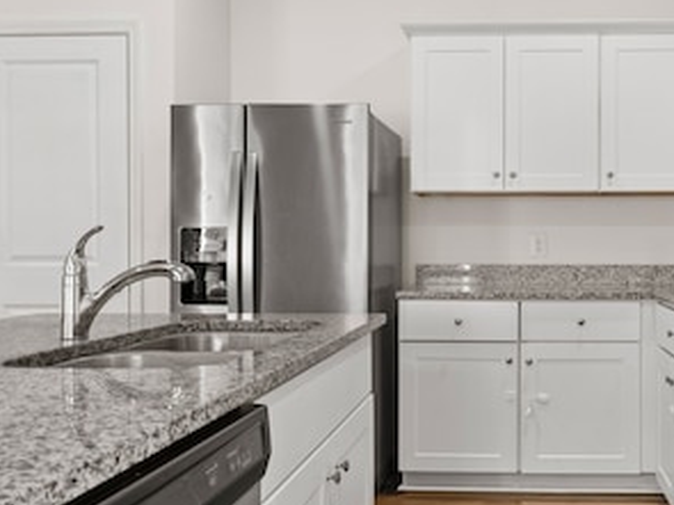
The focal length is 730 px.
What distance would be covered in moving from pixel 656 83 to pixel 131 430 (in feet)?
10.0

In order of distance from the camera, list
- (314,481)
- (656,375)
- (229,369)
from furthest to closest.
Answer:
(656,375) → (314,481) → (229,369)

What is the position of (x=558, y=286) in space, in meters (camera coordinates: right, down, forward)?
(1.14, 0.18, 3.63)

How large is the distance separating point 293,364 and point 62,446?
570 millimetres

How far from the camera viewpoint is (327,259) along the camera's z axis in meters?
3.12

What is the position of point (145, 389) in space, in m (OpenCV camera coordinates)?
(-0.25, 0.19, 1.09)

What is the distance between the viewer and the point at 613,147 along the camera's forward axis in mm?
3255

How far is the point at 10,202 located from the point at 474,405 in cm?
228

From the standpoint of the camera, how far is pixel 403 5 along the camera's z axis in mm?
3864

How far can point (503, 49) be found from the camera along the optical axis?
3326 mm

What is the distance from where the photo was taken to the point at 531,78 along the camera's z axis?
3309 millimetres

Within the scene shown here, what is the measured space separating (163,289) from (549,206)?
1902mm

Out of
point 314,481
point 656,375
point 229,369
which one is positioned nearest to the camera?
point 229,369

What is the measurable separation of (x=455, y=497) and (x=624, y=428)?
80 cm

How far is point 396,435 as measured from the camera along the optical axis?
134 inches

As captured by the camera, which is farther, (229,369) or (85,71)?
(85,71)

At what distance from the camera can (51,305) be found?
3.65 m

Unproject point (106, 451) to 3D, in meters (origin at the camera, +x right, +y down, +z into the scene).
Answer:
(-0.22, 0.20, 0.79)

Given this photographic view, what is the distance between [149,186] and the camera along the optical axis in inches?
140

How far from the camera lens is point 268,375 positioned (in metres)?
1.21

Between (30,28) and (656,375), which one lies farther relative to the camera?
(30,28)

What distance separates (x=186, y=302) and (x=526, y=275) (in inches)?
64.6

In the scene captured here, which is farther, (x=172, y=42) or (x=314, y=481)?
(x=172, y=42)
